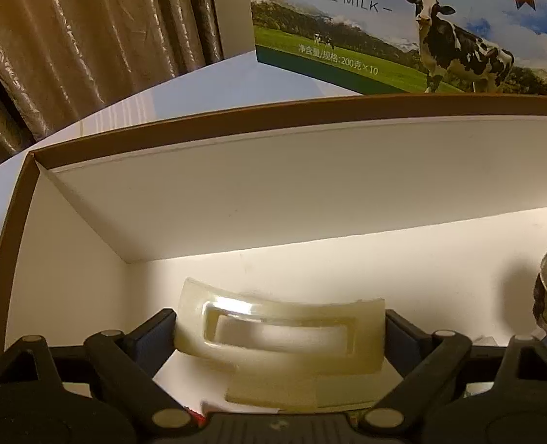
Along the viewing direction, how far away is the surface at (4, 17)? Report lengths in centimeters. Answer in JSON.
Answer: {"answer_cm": 74.8}
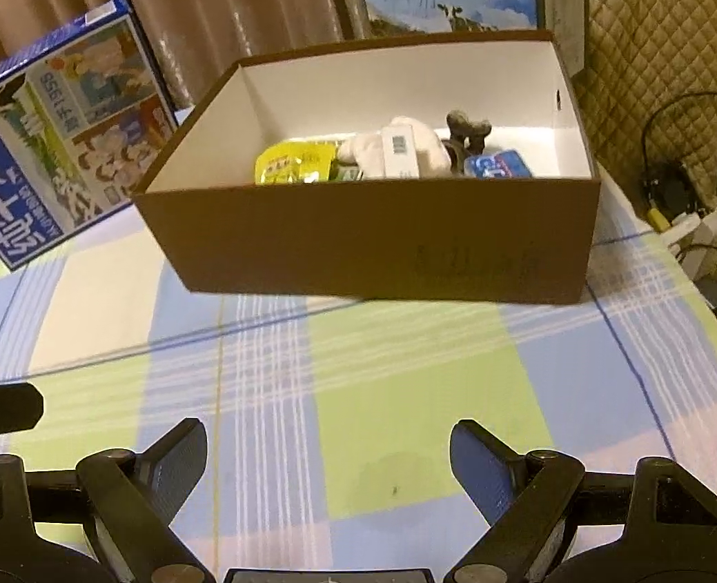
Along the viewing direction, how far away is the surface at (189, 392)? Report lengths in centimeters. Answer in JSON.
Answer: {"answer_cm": 38.7}
